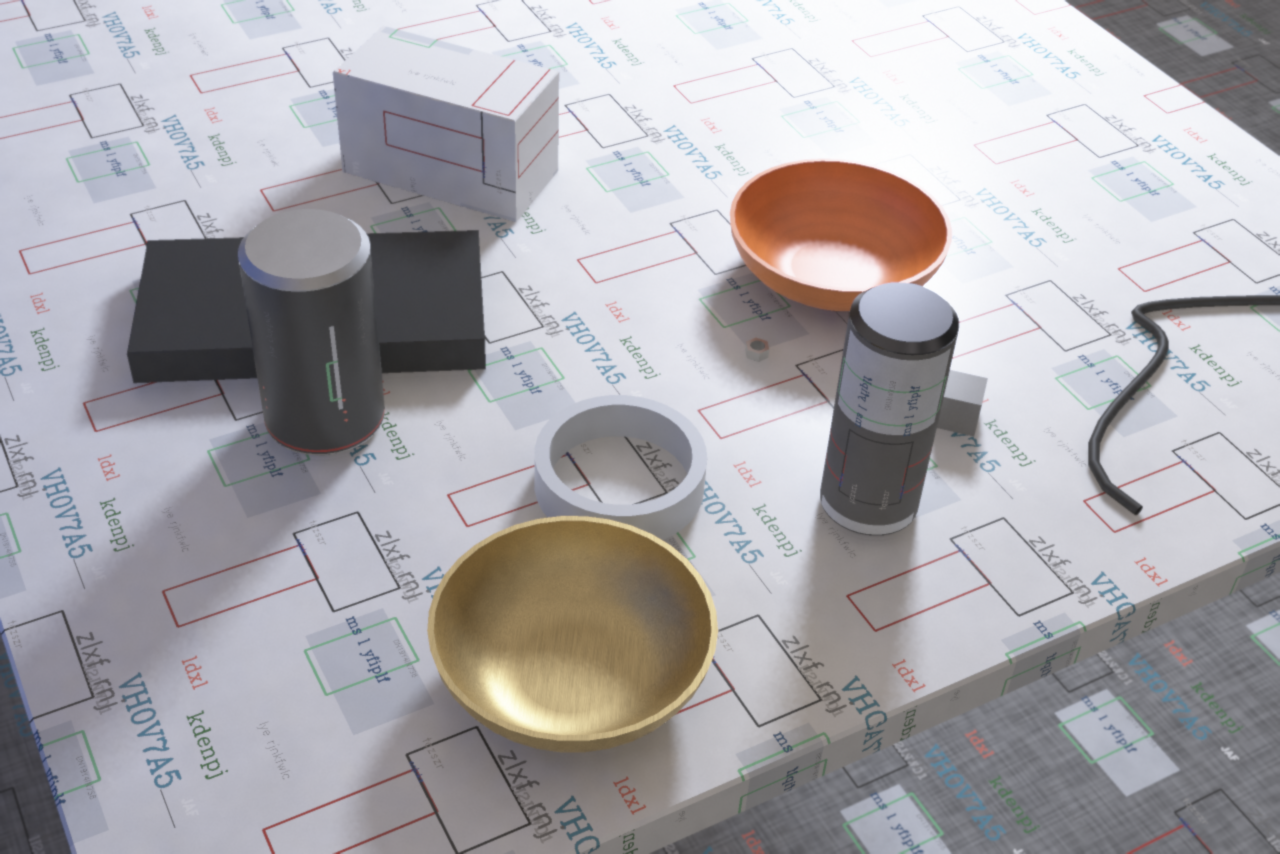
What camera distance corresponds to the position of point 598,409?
89.5 centimetres

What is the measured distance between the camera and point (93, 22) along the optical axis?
1211 mm

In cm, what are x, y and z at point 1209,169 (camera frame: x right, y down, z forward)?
(39.2, -17.7, 112.9)

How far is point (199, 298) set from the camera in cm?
94.8

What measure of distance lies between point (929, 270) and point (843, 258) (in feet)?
0.256

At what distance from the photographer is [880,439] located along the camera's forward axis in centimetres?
81.3

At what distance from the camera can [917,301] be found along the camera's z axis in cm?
79.6

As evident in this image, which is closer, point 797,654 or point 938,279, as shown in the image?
point 797,654

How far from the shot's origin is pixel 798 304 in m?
1.004

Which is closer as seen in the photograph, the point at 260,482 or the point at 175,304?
the point at 260,482

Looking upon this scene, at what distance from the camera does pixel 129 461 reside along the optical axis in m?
0.883

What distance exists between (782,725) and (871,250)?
37.5 centimetres

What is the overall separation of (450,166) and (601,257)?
11.4 cm

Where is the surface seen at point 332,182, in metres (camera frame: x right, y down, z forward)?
(-0.202, -0.160, 1.076)

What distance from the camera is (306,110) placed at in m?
1.137

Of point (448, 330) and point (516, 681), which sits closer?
point (516, 681)

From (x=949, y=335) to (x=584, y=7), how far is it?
0.582 m

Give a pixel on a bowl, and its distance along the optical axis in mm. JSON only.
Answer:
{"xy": [837, 230], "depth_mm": 1052}
